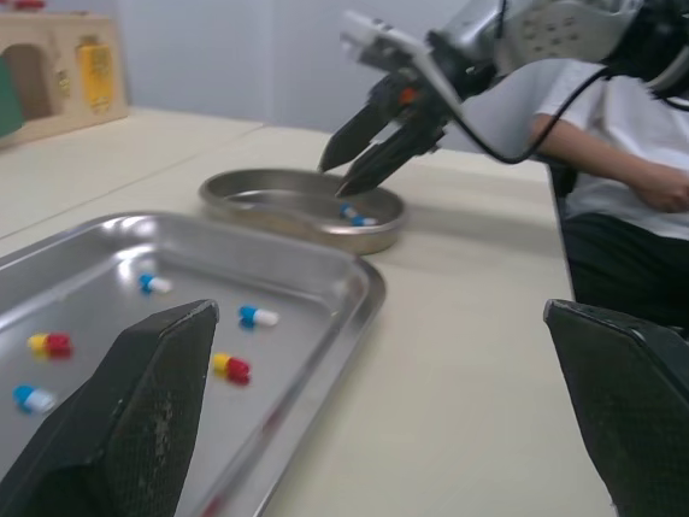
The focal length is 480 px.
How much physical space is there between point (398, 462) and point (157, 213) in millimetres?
238

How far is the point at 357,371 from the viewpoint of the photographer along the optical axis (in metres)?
0.236

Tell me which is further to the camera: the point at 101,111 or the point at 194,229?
the point at 101,111

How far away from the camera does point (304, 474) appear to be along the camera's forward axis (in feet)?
0.590

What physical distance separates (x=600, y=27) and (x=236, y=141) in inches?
17.24

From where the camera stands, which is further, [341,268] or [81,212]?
[81,212]

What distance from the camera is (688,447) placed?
0.201ft

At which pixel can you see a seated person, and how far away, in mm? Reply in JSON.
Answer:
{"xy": [642, 162], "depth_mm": 1015}

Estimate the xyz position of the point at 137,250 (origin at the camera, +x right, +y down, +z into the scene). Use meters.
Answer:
(-0.143, -0.006, 0.327)

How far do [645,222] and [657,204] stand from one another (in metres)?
0.048

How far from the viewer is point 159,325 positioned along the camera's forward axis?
79 millimetres

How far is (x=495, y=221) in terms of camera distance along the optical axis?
437mm

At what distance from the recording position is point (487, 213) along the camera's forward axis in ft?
1.480

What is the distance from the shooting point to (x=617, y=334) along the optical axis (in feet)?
0.252

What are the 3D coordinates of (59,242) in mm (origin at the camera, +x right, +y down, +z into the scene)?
(-176, -10, 291)

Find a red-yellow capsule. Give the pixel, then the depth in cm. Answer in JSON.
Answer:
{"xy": [231, 365], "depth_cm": 22.3}

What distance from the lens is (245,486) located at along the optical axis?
14.7 cm

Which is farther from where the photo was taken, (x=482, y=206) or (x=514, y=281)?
(x=482, y=206)

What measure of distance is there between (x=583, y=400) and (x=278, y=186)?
385 millimetres
